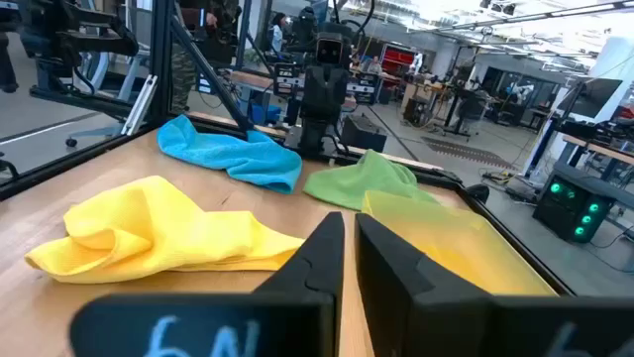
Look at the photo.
(1) Is it the point at (30, 141) or the point at (191, 276) that's farther from the camera?
A. the point at (191, 276)
B. the point at (30, 141)
Solution: B.
(2) Find which of the point at (125, 292) and the point at (174, 147) lies farther from the camera.
A. the point at (125, 292)
B. the point at (174, 147)
Solution: B.
(3) The point at (482, 59) is how far from the camera?
A. 10893 mm
B. 5198 mm
C. 7525 mm
Solution: B.
(4) How far is the point at (306, 282) from where the picture was taken?
A. 62 mm
B. 99 mm
Solution: A.
(5) What's the z-distance of the point at (276, 234) from the camera?
A. 214 mm
B. 407 mm
C. 112 mm
Solution: B.
(6) I want to know how far the point at (306, 282) is from the point at (482, 59).
A. 12190 mm
B. 6129 mm
C. 3081 mm
D. 24245 mm
Solution: B.
